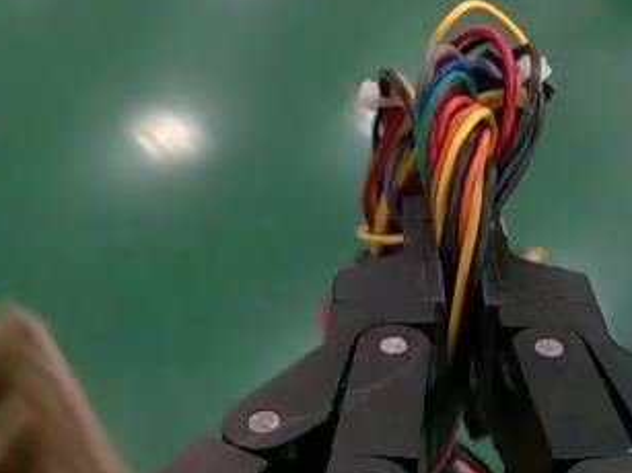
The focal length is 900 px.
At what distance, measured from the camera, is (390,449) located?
0.094 m

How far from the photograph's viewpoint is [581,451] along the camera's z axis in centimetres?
9.1

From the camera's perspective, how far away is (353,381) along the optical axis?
0.107m

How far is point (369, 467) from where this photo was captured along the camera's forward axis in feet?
0.298
